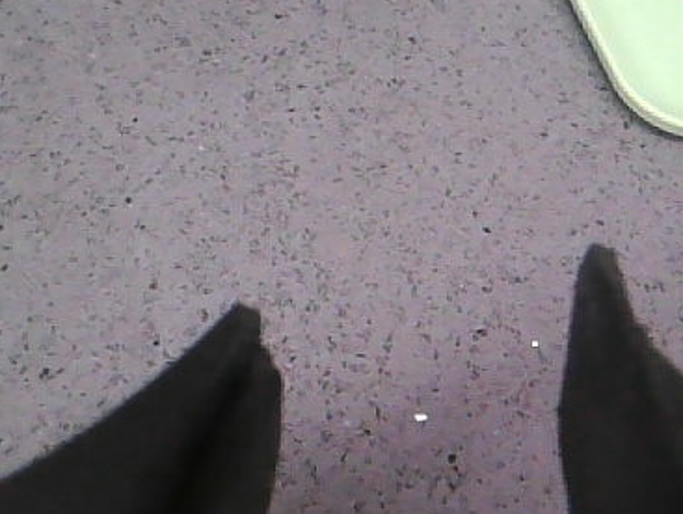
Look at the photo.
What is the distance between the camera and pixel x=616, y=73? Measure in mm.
332

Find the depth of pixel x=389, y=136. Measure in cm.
33.6

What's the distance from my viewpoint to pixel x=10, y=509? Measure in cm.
7.9

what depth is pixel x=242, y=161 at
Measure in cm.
33.1

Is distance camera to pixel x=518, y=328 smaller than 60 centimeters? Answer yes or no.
yes

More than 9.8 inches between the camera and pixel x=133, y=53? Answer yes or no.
yes

